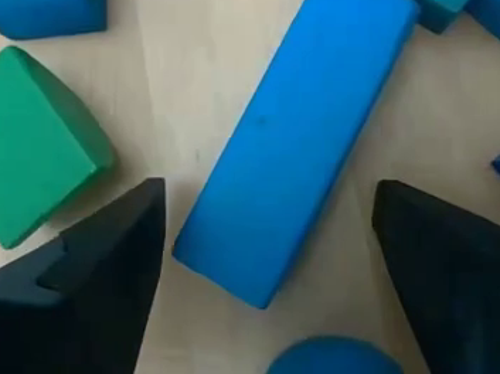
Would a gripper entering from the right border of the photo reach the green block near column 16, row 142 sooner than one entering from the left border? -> no
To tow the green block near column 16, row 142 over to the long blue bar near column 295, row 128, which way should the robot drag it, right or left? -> right
